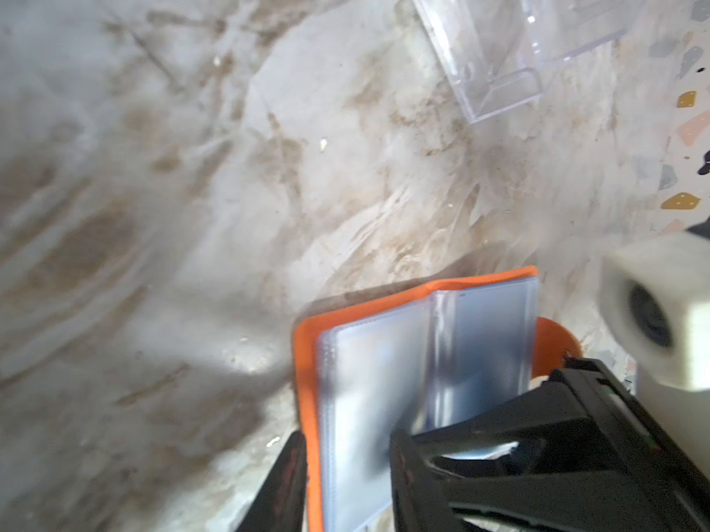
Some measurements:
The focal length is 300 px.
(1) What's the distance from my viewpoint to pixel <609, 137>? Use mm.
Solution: I'd estimate 290 millimetres.
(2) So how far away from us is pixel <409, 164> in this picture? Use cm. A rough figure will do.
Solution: Somewhere near 13 centimetres.
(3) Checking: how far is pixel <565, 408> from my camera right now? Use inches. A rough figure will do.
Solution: Roughly 5 inches.
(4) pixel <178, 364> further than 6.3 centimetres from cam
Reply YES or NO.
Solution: YES
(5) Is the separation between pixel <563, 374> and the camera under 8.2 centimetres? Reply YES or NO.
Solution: NO
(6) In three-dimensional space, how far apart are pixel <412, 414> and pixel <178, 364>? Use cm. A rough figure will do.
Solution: Approximately 11 centimetres.
